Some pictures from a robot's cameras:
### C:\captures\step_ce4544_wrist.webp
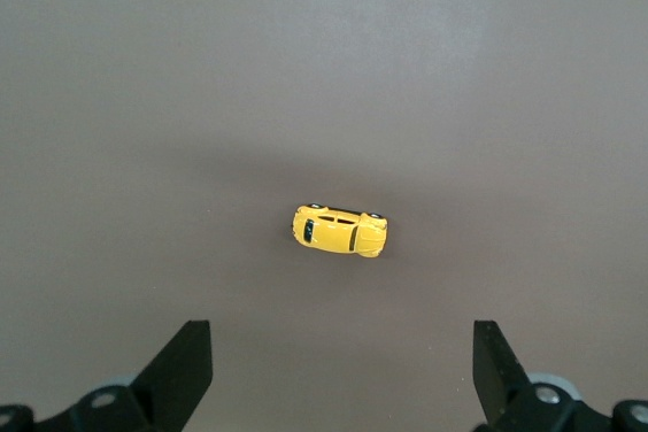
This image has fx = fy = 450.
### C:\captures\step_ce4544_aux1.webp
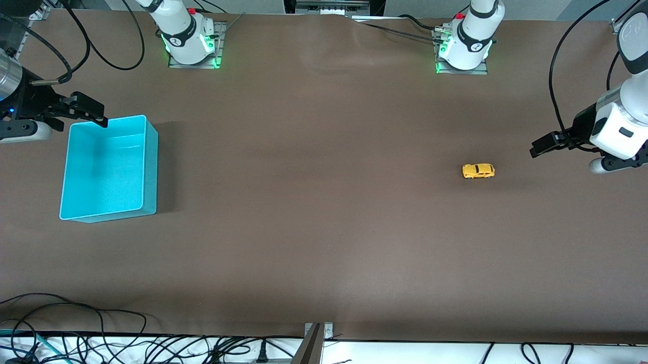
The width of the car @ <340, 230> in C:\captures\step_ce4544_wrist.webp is 4.6 centimetres.
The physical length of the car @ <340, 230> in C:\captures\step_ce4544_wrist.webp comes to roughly 10.6 centimetres.
